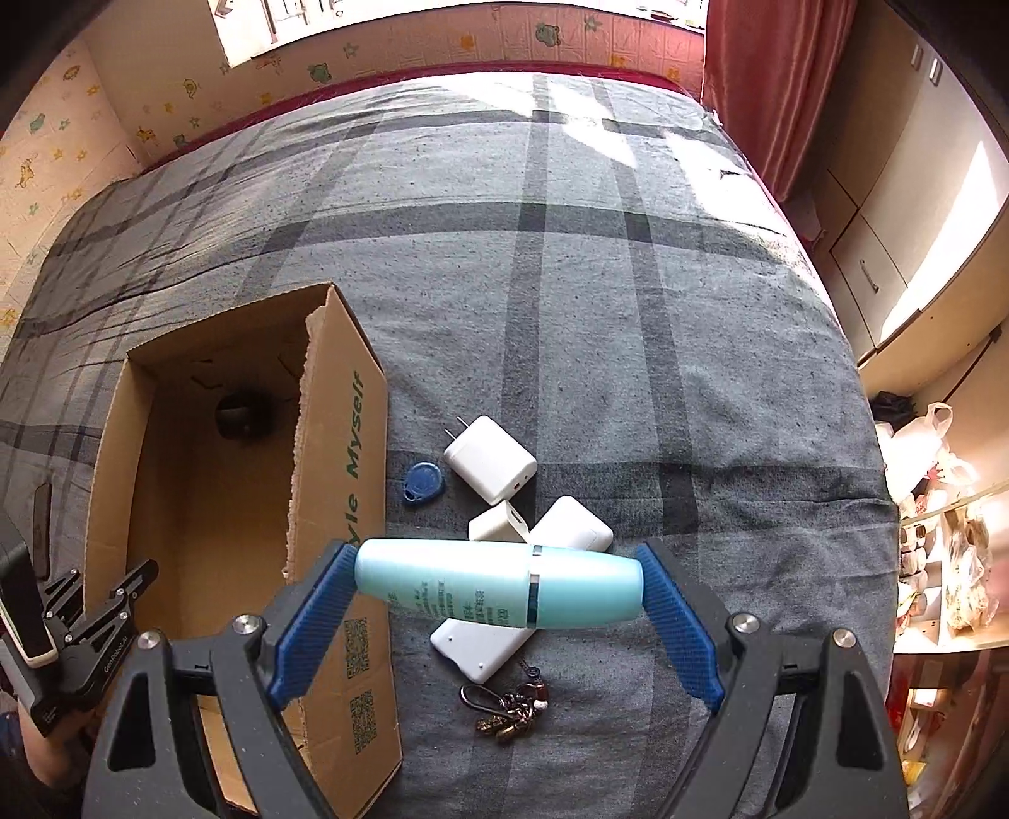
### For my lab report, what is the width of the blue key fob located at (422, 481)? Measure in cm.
About 3.0 cm.

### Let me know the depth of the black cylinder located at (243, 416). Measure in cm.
I'd say 26.1 cm.

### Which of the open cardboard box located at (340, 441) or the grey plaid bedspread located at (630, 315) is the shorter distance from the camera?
The open cardboard box, it seems.

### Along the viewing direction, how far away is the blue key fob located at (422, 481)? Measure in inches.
10.3 in.

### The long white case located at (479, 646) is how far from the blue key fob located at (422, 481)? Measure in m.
approx 0.117 m

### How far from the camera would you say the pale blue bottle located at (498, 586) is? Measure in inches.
Its depth is about 4.0 in.

